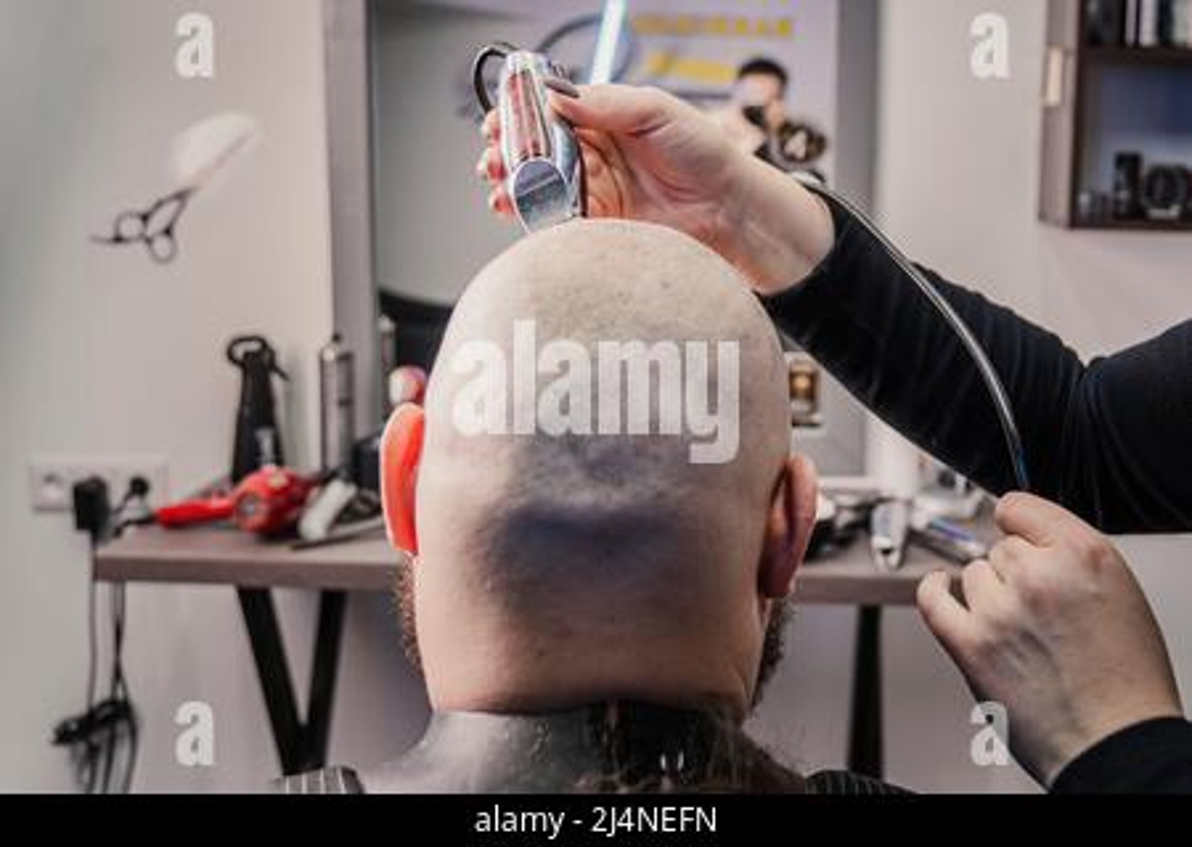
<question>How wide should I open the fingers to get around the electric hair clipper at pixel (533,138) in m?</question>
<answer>0.04 metres</answer>
